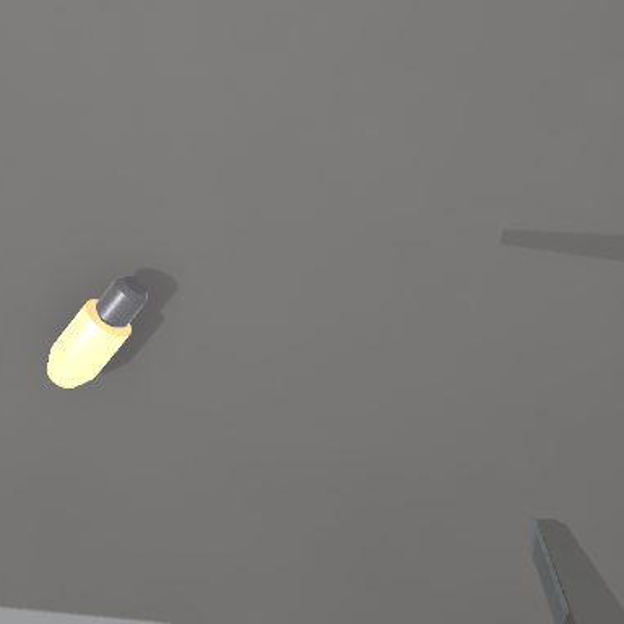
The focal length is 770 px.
- the plug or the surface at (69, 423) closer to end-of-arm tool: The plug.
- Euclidean distance to the surface at (527, 428) from fingertips: 0.175 metres.
